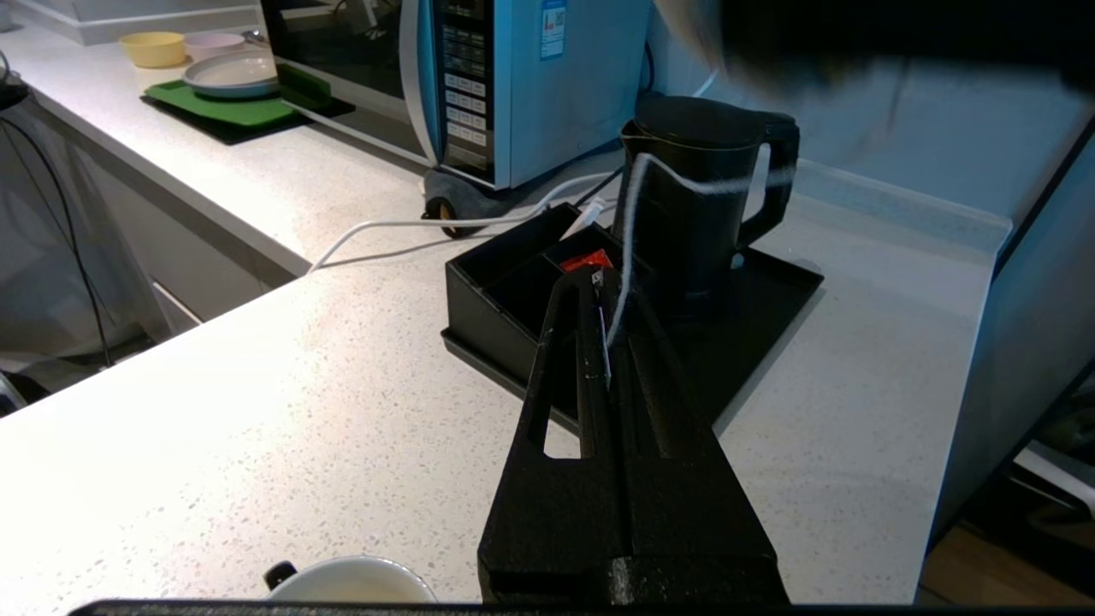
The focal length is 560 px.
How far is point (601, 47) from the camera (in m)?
0.739
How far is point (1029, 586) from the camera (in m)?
1.222
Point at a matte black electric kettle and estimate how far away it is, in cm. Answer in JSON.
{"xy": [701, 133], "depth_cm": 47.3}
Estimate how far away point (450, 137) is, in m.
0.699
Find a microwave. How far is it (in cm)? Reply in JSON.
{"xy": [484, 86], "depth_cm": 62.6}
